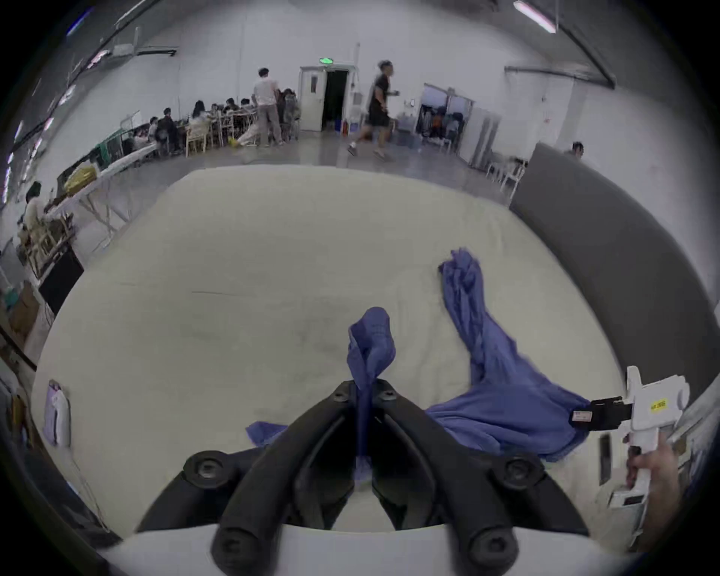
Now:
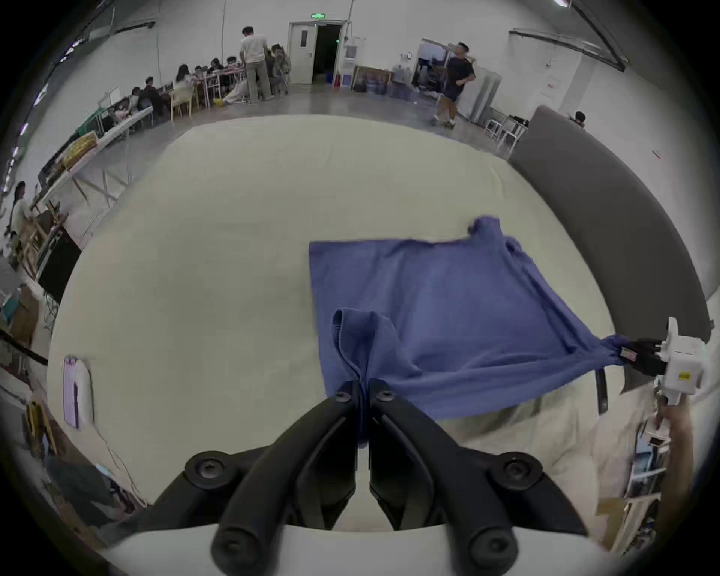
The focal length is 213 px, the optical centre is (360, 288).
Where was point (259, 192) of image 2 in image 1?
[237, 255]
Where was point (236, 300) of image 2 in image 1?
[198, 380]
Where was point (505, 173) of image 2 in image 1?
[505, 219]
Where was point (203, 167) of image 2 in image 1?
[192, 218]
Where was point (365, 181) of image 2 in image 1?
[350, 246]
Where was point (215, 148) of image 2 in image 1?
[208, 197]
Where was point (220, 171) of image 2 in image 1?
[206, 226]
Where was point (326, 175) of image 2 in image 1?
[309, 238]
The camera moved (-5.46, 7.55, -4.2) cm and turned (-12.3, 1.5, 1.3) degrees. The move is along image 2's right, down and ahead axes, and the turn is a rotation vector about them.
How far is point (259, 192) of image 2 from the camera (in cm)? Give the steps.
Same point in image 1: (237, 255)
Lens distortion: too large to triangulate
Estimated depth ≈ 45.8 cm
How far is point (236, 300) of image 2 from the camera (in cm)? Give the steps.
Same point in image 1: (198, 380)
Lens distortion: too large to triangulate
Estimated depth ≈ 31.4 cm
